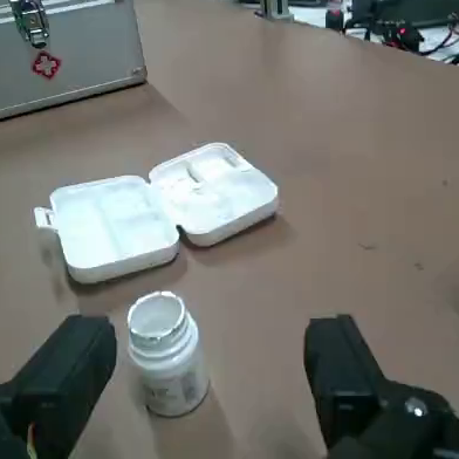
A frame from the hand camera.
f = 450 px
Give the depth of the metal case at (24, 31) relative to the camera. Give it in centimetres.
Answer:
51.5 cm.
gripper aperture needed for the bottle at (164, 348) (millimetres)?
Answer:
30 mm.
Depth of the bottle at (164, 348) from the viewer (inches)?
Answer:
7.7 in.
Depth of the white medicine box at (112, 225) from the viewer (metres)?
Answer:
0.329 m.
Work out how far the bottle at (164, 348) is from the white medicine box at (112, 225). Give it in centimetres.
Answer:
15.2 cm.
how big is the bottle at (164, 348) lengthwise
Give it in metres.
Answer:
0.059 m.
